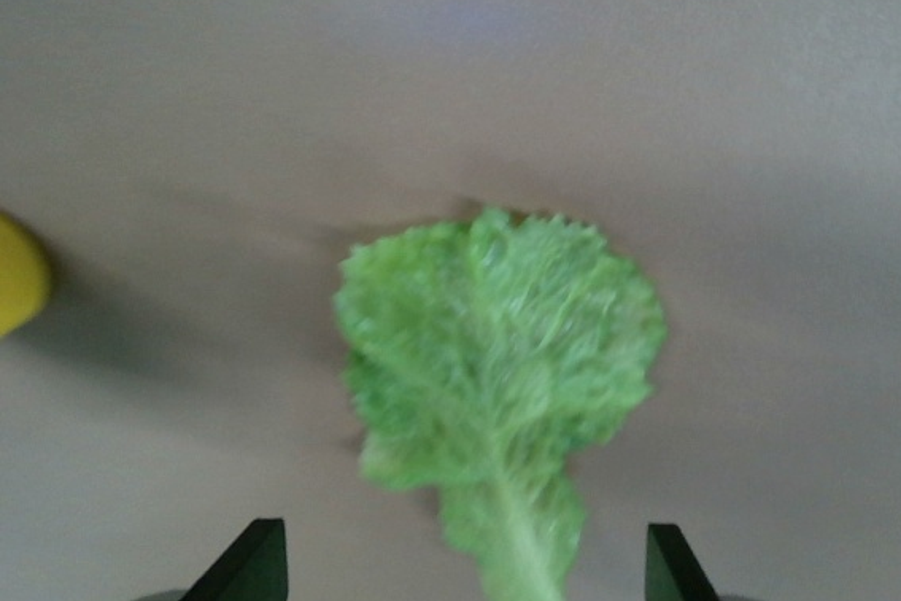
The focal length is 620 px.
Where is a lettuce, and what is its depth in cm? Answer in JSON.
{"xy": [506, 337], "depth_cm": 20.8}
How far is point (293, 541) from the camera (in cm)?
27.4
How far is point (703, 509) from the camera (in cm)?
26.5
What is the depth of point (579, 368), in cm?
21.4
